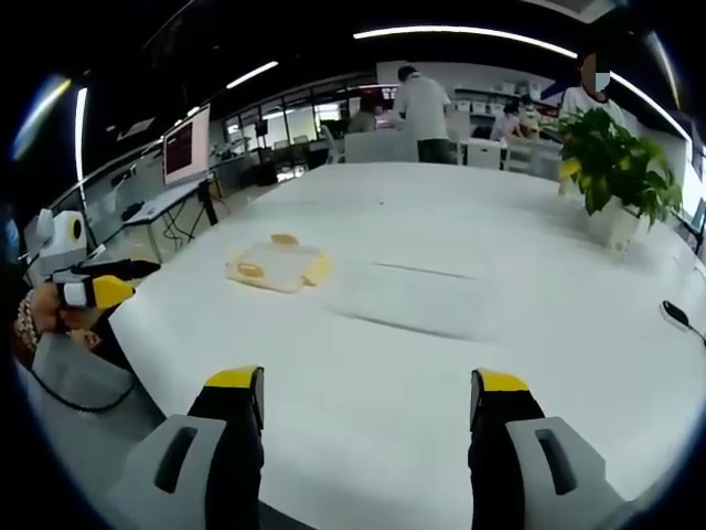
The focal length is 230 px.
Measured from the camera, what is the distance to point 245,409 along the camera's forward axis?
2.59 inches

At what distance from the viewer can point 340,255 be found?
1.277 ft

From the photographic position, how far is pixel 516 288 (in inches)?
10.88

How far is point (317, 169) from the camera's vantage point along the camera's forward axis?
1105mm

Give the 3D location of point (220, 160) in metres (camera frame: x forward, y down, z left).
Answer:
(4.301, -2.526, 3.312)

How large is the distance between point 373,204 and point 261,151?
210.48 inches

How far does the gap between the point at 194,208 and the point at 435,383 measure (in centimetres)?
503.7

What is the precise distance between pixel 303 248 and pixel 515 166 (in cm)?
289.1

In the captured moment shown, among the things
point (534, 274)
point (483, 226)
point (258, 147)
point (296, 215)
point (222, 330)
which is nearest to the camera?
point (222, 330)

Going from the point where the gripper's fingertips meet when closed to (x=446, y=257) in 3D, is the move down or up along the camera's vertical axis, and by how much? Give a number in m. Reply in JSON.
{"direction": "up", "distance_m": 0.073}

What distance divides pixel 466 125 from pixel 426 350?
127.04 inches

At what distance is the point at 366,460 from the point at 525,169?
10.012 ft

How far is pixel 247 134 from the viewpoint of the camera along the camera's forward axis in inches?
187.28

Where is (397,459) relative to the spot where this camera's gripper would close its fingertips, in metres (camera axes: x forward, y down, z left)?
(0.009, 0.095, -0.017)

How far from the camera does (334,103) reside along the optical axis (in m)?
4.568

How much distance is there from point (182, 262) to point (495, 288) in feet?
2.126

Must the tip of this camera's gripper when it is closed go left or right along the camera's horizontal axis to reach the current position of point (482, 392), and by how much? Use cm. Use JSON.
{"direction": "right", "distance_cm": 3.9}

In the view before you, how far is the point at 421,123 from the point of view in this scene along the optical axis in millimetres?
1582

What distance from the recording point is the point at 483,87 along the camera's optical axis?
3.495 metres

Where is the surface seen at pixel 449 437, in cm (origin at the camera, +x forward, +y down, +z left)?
(14.5, 13.9, -7.2)

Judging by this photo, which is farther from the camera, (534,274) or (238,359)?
(534,274)

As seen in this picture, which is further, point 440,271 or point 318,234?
point 318,234

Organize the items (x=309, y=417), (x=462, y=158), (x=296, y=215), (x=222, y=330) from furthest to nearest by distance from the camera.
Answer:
(x=462, y=158), (x=296, y=215), (x=222, y=330), (x=309, y=417)

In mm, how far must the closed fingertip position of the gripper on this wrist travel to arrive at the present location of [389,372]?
93

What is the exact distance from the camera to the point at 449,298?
0.280 meters

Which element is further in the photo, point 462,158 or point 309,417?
point 462,158

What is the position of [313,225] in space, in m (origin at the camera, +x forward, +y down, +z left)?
(0.505, -0.095, 0.107)
